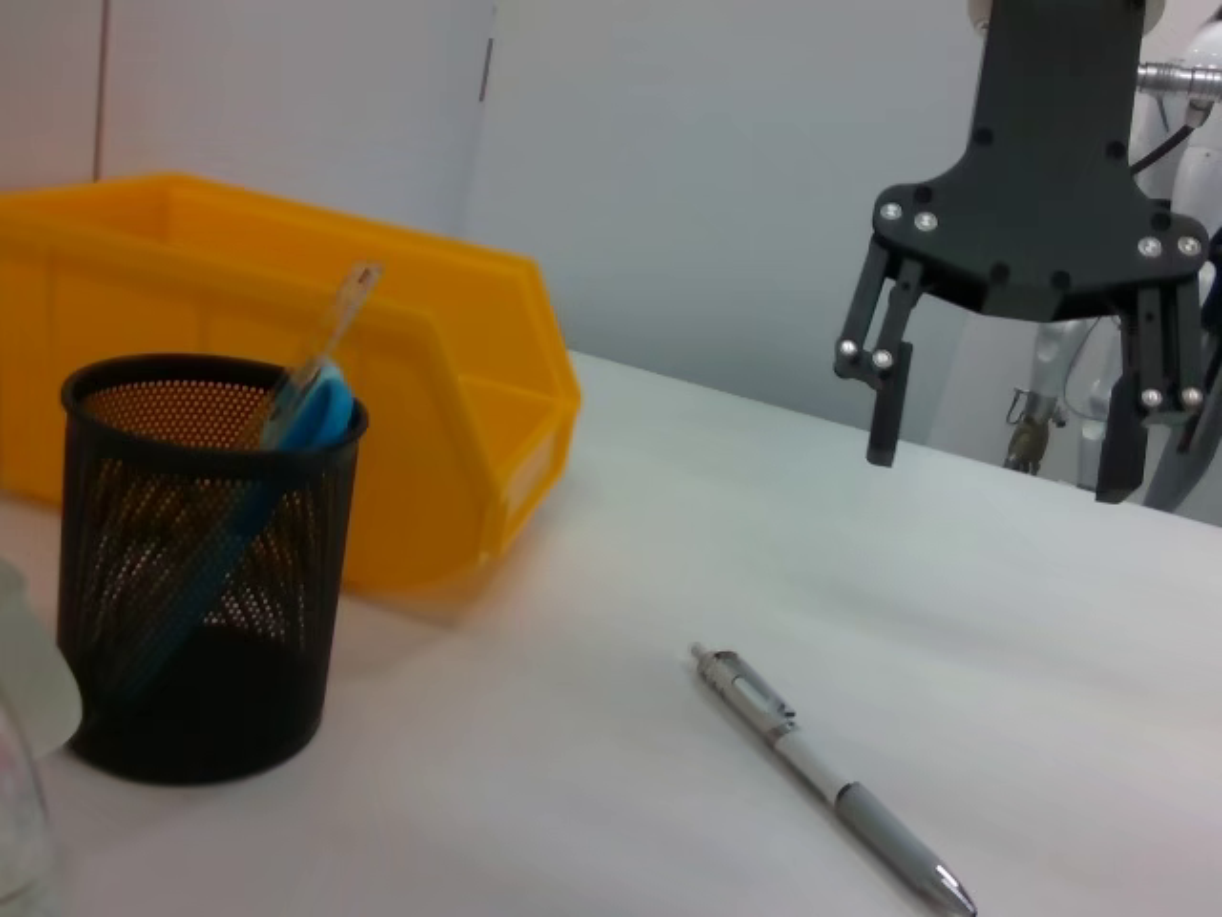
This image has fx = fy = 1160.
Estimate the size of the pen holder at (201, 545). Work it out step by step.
Physical span ≈ 12.9 cm
Opposite edges: (210, 781), (214, 358)
Span in pixels = sqrt((214 - 210)^2 + (781 - 358)^2) = 423 px
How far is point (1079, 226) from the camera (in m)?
0.35
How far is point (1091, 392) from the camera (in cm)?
192.2
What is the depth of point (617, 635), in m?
0.47
